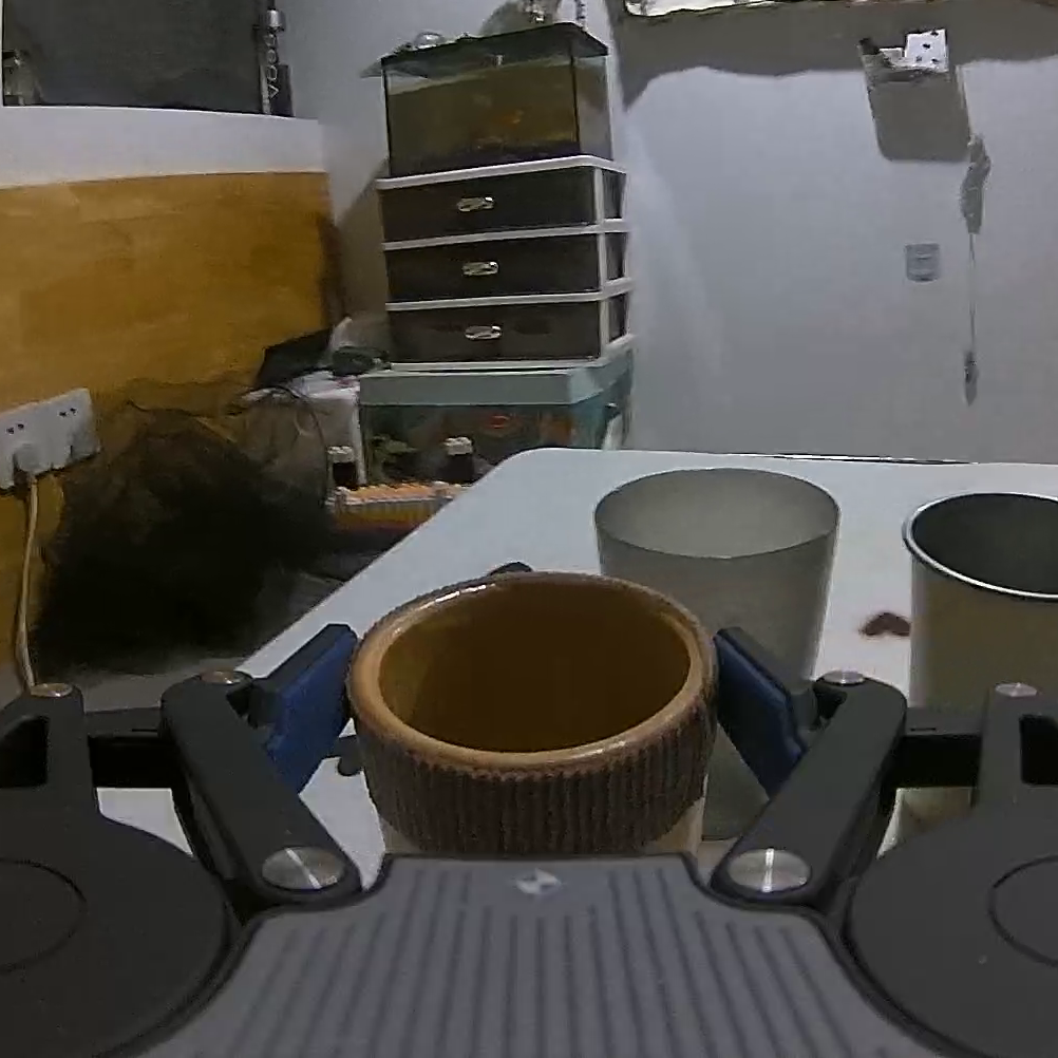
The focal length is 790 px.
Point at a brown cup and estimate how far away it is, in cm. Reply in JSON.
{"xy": [533, 726], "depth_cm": 16.1}
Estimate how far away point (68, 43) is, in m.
0.795
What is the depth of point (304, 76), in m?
1.218
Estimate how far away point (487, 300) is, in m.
1.008
